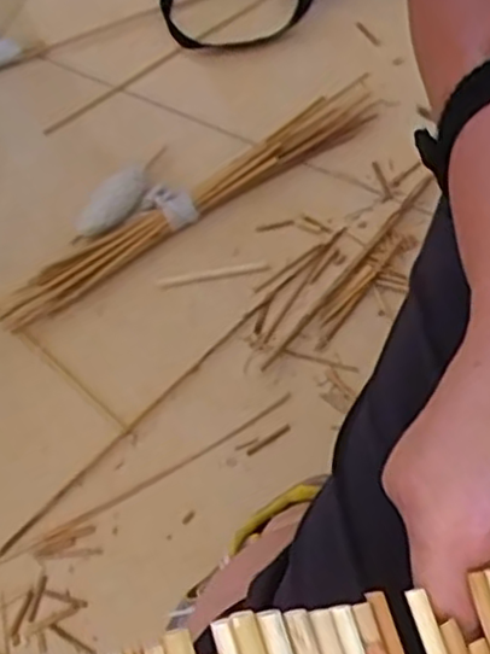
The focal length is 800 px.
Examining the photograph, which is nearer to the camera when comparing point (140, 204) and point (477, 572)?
point (477, 572)

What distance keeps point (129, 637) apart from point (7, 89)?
0.571 meters

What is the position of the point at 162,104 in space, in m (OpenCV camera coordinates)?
(-0.084, -0.231, 0.858)

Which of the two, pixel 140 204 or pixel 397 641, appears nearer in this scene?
pixel 397 641

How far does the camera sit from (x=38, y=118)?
0.867 meters

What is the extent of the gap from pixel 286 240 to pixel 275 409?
17.1 cm

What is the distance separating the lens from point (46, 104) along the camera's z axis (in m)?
0.865

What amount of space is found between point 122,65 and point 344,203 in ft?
0.916

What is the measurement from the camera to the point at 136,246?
31.00 inches

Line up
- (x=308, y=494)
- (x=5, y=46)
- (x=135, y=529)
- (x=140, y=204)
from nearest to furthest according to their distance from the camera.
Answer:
(x=308, y=494) < (x=135, y=529) < (x=140, y=204) < (x=5, y=46)

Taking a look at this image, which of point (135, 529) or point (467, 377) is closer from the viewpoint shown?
point (467, 377)

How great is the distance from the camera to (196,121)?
85.6cm

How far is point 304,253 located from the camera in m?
0.783

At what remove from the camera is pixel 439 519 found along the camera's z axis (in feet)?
0.710

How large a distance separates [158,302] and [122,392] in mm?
95

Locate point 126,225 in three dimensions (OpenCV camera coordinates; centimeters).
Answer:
(-11.4, -9.8, 79.7)

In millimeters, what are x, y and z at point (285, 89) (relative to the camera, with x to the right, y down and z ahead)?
(44, -251, 867)

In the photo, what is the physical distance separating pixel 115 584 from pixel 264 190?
40.0 centimetres

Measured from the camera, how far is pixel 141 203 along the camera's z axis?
2.650ft

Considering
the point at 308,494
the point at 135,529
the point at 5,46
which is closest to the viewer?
the point at 308,494

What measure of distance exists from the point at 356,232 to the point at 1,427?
0.380 meters

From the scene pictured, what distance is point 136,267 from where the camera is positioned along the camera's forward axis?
2.588 ft

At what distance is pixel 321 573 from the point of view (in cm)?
26.5
